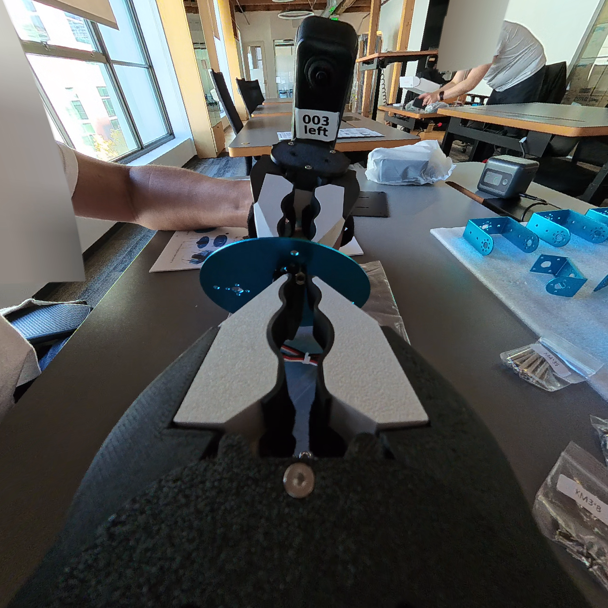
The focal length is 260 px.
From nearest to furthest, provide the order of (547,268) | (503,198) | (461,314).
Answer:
1. (461,314)
2. (547,268)
3. (503,198)

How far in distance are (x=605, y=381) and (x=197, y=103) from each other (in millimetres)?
5201

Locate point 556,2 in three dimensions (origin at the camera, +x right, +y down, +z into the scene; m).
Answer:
(3.159, -3.769, 3.191)

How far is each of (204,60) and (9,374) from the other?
18.695ft

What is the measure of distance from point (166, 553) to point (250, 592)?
0.01 meters

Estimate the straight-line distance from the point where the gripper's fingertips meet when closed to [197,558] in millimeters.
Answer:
126

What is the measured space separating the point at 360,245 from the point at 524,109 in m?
2.16

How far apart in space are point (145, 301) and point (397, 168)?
54.6cm

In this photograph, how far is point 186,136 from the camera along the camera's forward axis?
4.17m

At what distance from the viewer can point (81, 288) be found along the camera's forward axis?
1.63 metres

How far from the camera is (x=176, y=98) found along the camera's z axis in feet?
12.61

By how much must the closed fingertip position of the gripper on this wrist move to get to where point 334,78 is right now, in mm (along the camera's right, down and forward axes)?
(24, -156, 41)

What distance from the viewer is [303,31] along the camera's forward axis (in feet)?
0.57

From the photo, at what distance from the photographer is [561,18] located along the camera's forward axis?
320.0 centimetres

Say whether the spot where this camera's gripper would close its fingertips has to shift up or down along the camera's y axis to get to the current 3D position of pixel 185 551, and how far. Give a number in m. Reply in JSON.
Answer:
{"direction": "down", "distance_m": 0.055}

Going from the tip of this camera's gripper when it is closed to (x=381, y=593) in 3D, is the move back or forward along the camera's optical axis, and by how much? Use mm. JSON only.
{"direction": "back", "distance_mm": 115}

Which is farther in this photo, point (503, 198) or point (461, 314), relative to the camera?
point (503, 198)

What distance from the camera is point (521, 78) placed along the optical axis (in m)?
2.11

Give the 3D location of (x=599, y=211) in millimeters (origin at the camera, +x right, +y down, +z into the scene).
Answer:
(428, -133, 369)

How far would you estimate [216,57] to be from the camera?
4.31 meters

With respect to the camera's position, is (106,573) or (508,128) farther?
(508,128)

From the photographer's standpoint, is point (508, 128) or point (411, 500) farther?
point (508, 128)

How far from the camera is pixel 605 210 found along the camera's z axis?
14.57 inches

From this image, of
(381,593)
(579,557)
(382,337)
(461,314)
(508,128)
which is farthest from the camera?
(508,128)

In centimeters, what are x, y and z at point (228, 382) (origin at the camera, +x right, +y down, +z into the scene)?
(-2.2, 2.3, 7.4)

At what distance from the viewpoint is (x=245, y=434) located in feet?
0.22

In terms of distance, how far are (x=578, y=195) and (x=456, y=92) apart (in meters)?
1.53
